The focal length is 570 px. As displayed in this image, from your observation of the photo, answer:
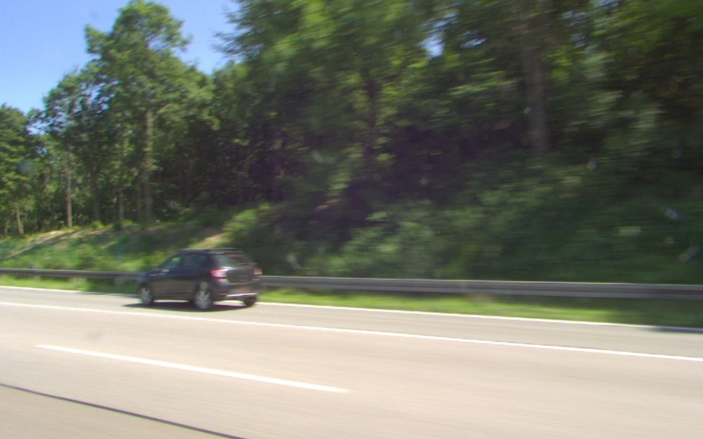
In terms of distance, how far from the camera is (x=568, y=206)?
18.2 metres

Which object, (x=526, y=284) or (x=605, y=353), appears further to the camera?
(x=526, y=284)

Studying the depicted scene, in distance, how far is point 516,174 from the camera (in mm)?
21366

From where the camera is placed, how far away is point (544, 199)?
781 inches

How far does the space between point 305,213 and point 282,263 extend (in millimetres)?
4373

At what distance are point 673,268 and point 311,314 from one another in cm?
969

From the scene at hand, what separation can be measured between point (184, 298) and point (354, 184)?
8.54m

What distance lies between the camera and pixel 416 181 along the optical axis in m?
23.5

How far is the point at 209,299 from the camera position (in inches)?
585

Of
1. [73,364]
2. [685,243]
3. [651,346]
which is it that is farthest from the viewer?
[685,243]

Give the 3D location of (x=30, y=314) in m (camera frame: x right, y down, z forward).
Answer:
(-8.53, 2.45, 15.48)

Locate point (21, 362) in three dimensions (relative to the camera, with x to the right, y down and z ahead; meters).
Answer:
(-4.77, 2.01, 8.37)

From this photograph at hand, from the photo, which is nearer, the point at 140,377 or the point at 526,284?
the point at 140,377

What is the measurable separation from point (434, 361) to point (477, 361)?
0.60 metres

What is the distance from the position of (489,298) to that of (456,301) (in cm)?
106

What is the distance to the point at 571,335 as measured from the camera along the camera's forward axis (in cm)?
1029

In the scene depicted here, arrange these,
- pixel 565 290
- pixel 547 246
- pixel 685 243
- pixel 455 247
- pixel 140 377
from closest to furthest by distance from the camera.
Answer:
pixel 140 377 → pixel 565 290 → pixel 685 243 → pixel 547 246 → pixel 455 247

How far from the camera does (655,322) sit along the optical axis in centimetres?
1134

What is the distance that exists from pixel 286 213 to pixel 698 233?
59.0 feet

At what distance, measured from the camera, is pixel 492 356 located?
8.27 m

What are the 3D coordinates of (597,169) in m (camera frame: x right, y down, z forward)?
(8.83, -1.72, 20.04)

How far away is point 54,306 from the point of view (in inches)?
695

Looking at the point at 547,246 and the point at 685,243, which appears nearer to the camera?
the point at 685,243
